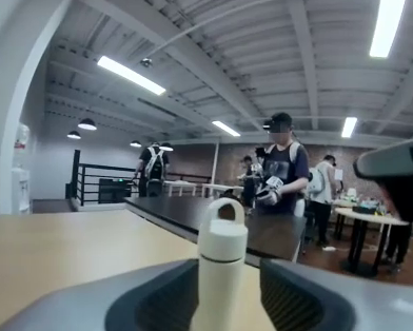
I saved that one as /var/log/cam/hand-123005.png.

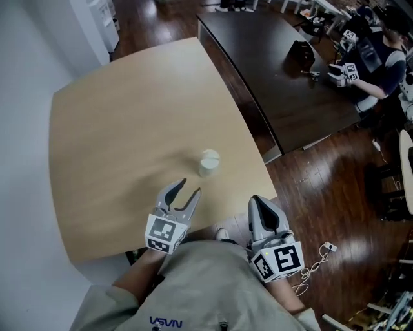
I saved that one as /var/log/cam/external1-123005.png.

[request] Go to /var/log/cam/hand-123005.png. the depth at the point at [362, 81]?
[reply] 1.79m.
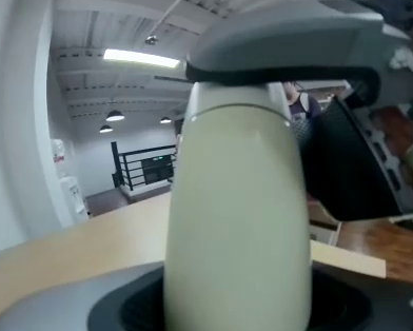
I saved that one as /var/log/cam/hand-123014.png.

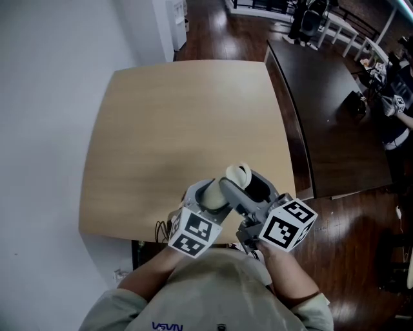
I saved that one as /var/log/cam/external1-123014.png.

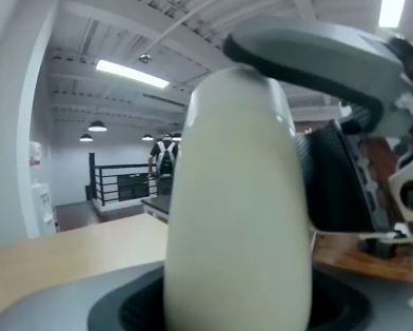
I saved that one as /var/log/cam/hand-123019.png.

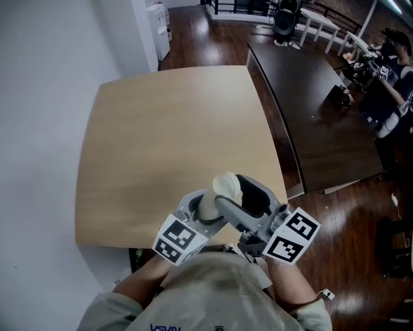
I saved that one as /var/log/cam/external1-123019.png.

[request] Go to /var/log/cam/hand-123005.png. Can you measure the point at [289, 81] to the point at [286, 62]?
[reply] I get 0.52m.
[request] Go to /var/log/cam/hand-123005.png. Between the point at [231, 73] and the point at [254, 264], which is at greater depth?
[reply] The point at [231, 73] is the farther one.
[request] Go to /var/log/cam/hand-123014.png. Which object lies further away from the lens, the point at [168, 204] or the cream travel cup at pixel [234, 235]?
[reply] It's the point at [168, 204].
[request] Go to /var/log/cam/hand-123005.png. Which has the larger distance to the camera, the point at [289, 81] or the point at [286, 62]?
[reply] It's the point at [289, 81].
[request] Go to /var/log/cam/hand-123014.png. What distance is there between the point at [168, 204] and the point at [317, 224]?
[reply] 0.66m or so.
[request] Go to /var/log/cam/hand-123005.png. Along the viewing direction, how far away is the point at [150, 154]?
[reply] I'd estimate 2.73m.
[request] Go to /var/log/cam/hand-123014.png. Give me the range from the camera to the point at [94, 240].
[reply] Around 0.50m.
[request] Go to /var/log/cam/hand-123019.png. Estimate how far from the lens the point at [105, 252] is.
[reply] 0.49m, roughly.
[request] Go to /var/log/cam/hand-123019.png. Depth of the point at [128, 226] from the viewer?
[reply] Looks like 0.74m.
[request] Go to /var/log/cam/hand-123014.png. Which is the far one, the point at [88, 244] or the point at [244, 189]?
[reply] The point at [88, 244], by depth.
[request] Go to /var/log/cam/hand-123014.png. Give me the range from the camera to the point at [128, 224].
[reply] Approximately 0.61m.
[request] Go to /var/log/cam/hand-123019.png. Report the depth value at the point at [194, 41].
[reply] The point at [194, 41] sits about 1.97m away.
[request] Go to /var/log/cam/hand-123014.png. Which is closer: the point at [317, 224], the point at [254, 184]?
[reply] That's the point at [254, 184].
